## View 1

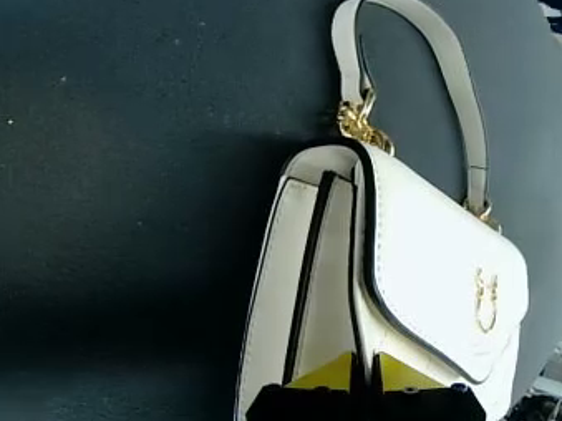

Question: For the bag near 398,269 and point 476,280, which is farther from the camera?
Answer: point 476,280

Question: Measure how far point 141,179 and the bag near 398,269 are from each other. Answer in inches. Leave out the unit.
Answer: 3.8

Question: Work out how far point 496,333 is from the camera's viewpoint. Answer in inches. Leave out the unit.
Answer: 6.1

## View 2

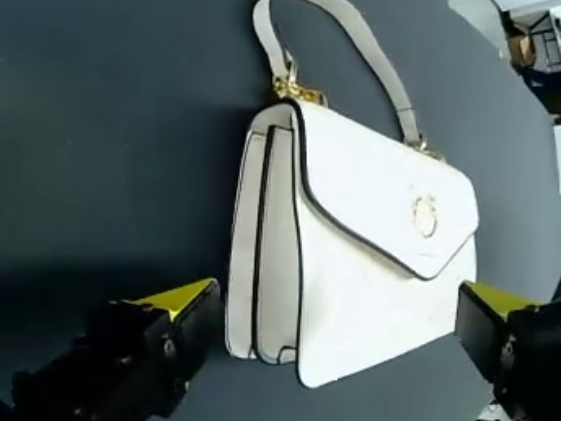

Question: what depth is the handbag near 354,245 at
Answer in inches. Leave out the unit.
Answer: 6.7

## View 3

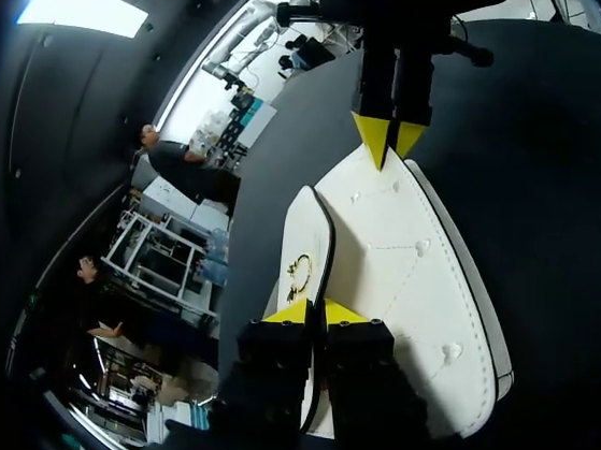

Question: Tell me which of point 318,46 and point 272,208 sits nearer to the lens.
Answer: point 272,208

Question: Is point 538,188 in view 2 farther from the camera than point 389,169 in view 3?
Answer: yep

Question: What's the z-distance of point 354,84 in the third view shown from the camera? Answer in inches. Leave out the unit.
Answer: 17.0

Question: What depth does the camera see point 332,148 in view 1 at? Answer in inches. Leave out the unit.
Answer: 4.9

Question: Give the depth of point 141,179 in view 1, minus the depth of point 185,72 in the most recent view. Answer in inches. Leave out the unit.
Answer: -158.6

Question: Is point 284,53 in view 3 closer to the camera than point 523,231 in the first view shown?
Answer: nope

